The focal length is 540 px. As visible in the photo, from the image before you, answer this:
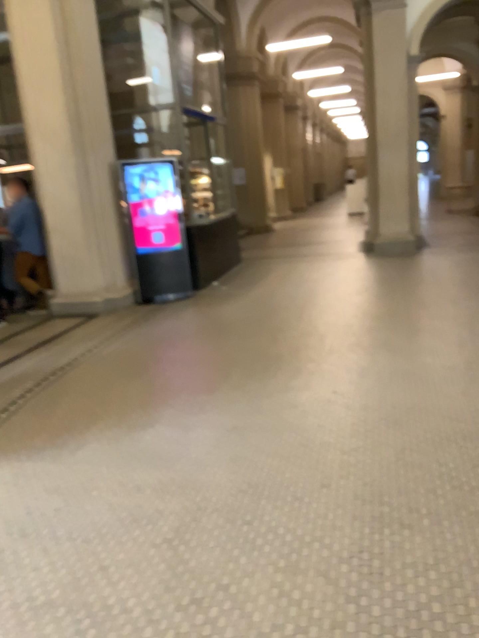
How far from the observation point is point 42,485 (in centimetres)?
281

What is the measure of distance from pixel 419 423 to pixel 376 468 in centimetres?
57

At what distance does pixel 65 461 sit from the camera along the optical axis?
3055 millimetres

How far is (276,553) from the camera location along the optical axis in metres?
2.13

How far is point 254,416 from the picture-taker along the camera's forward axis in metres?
3.41

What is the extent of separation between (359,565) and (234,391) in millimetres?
1935

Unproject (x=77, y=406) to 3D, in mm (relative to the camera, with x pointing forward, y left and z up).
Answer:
(3850, 1170, -640)

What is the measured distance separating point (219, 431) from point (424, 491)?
1259 mm

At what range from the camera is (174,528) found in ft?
7.72

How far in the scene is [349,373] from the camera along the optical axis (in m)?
3.95

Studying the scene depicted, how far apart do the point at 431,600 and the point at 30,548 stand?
1.63 m

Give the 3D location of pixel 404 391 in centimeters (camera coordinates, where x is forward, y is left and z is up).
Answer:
(356, -109, -49)

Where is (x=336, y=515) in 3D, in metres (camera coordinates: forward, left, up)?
(2.33, -0.42, -0.86)

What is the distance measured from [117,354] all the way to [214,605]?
3328mm

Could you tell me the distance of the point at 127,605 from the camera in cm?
193

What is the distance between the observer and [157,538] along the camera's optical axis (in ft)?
7.53

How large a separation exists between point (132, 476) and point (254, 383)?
53.4 inches

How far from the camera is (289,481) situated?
2.63 metres
